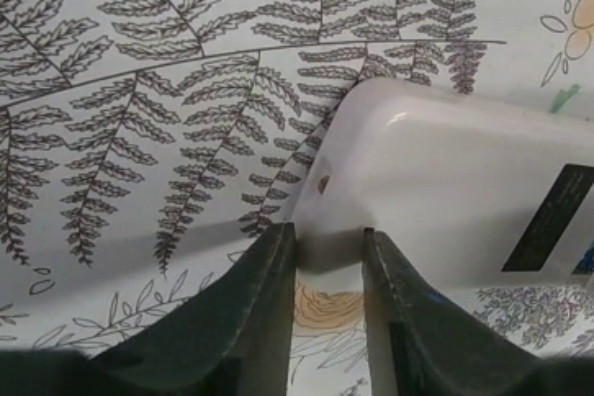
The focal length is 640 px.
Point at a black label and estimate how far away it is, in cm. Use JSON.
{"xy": [567, 195], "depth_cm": 17.4}
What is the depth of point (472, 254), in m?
0.171
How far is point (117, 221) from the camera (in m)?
0.135
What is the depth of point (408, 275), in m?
0.110
